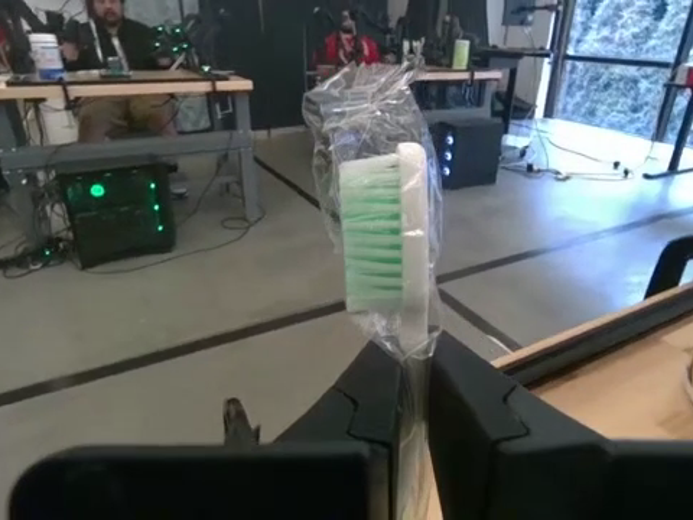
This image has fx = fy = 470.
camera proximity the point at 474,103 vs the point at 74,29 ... point at 74,29
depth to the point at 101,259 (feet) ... 8.4
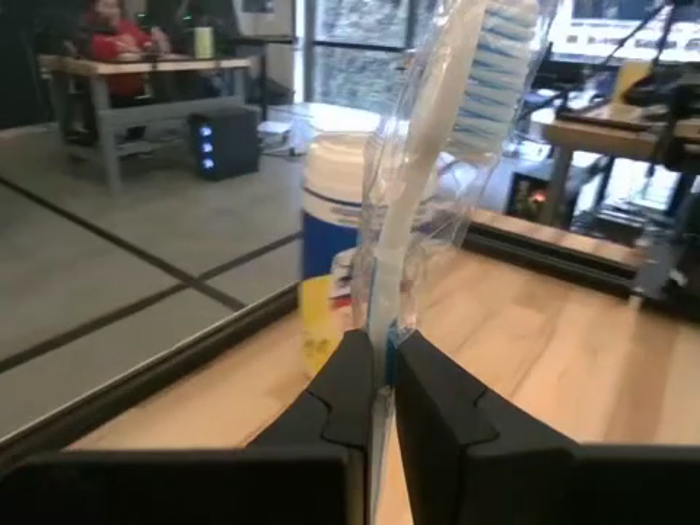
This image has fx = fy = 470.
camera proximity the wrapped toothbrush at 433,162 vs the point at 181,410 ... wrapped toothbrush at 433,162
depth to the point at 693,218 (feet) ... 1.7
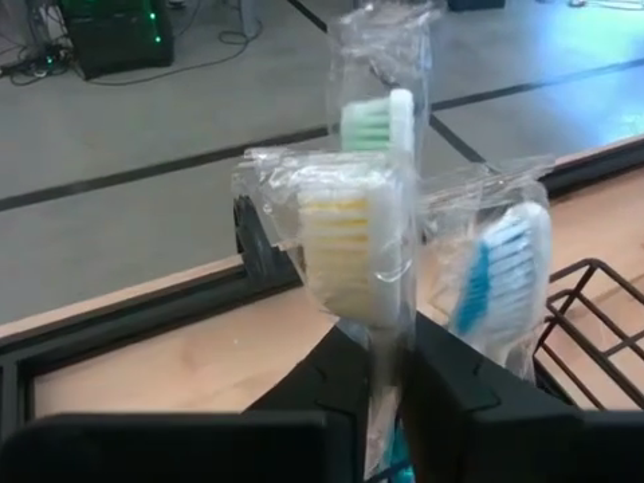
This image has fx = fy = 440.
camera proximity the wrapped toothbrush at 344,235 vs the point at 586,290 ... wrapped toothbrush at 344,235
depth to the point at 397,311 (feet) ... 0.3
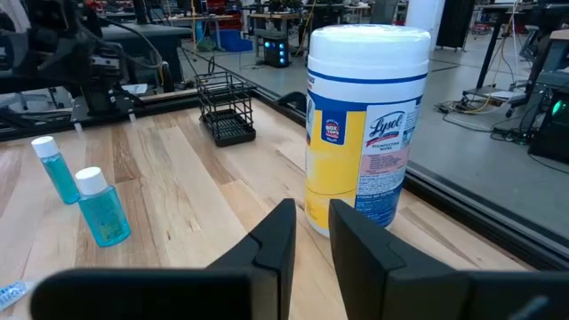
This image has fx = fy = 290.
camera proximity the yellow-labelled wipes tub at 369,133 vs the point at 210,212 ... yellow-labelled wipes tub at 369,133
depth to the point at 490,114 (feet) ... 10.2
